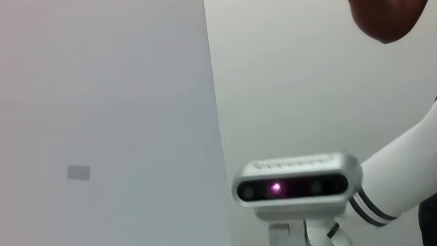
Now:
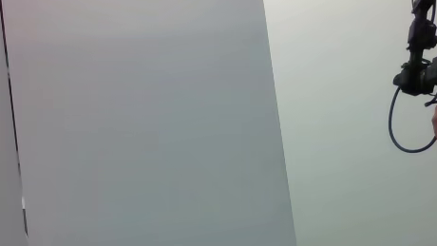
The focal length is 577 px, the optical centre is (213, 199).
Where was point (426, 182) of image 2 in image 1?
[347, 45]
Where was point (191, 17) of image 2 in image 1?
out of view
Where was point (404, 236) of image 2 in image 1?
[323, 100]
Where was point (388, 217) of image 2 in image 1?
[308, 82]
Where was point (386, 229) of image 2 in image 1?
[306, 93]
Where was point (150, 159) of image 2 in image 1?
[51, 18]
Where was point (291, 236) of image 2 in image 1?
[213, 111]
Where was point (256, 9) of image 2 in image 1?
out of view
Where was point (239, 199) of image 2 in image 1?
[157, 69]
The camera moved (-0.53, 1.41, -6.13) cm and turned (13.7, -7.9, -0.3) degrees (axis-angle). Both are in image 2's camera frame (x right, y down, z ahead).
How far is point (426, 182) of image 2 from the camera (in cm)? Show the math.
Match in image 1: (347, 45)
Lens distortion: small
With the camera's turn undone = (347, 45) rotated by (-13.7, 7.9, 0.3) degrees = (429, 184)
Parallax in x = 429 − 426 = 3 px, too small to triangulate
Depth ≈ 239.1 cm
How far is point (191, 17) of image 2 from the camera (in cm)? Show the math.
Match in image 1: out of view, so can't triangulate
Depth ≈ 87.3 cm
